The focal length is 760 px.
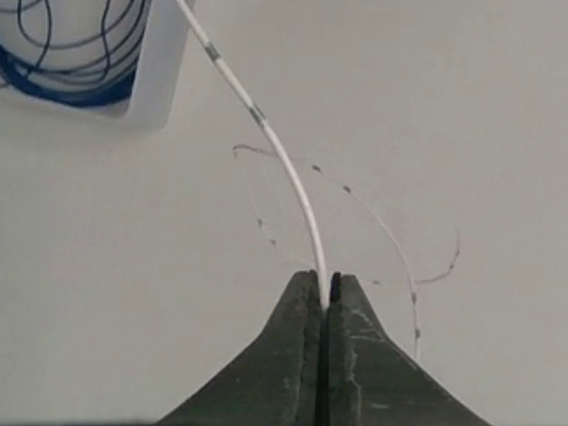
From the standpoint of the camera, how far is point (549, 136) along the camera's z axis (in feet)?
1.34

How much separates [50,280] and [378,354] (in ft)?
1.29

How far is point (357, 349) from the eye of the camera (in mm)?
101

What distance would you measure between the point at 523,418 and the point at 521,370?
2.6cm

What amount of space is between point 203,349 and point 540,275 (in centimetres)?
19.7

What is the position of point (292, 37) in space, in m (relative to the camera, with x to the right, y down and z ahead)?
(0.006, -0.101, 0.434)

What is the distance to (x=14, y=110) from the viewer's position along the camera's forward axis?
1.528 ft

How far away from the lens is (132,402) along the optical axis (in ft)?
1.49

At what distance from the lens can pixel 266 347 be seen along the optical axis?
0.341ft

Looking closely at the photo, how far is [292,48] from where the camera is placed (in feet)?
1.42

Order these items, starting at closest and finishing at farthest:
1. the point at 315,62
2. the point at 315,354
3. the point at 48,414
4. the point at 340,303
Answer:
the point at 315,354 → the point at 340,303 → the point at 315,62 → the point at 48,414

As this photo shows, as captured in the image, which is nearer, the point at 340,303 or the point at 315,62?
the point at 340,303

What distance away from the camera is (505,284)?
413mm

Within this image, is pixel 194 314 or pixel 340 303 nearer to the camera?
pixel 340 303

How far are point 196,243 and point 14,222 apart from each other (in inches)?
4.46

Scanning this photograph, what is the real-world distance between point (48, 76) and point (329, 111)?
16.9 centimetres

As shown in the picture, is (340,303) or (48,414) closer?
(340,303)

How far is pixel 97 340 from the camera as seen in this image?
0.46 m

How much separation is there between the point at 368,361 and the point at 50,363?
402 millimetres

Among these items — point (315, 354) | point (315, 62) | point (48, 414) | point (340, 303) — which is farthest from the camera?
point (48, 414)

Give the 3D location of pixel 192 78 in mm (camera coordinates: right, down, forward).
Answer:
(-52, -79, 445)

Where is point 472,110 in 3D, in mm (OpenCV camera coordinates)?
(106, -57, 415)

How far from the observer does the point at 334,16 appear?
429 millimetres
